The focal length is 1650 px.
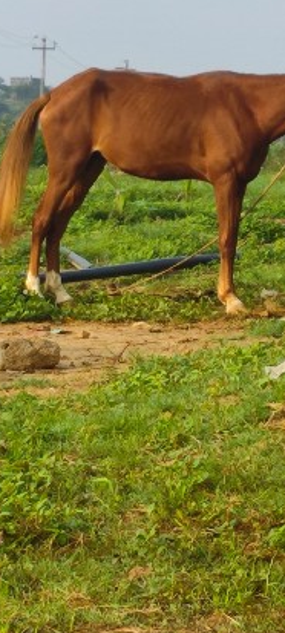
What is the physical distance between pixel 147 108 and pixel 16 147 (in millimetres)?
1019

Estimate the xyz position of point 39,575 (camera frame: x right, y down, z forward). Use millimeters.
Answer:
(-312, 781, 5009)

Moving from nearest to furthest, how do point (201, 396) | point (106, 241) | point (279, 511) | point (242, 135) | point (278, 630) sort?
1. point (278, 630)
2. point (279, 511)
3. point (201, 396)
4. point (242, 135)
5. point (106, 241)

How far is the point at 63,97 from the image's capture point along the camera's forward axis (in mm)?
12088

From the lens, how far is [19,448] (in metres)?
6.16

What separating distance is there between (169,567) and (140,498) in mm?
694

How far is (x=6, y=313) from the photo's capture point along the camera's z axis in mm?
11056

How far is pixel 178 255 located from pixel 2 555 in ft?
29.4

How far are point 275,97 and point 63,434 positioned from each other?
5.73 m

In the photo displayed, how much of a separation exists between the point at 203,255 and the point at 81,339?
12.2 ft

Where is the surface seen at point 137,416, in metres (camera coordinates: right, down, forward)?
(-0.02, 0.41, 6.82)

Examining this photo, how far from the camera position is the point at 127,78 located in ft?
39.9

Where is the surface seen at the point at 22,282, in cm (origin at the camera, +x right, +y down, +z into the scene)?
(-89, -25, 1230)

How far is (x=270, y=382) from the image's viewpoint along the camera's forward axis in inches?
291

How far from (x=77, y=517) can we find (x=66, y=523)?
11cm

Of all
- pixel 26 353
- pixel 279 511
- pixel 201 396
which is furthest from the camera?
pixel 26 353

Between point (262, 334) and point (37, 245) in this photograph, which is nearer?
point (262, 334)

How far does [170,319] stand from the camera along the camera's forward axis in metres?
10.9

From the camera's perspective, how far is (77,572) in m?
5.04

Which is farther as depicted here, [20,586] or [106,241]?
[106,241]

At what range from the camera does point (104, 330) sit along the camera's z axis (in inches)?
419

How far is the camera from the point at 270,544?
5.22 m

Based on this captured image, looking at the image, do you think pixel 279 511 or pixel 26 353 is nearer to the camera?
pixel 279 511
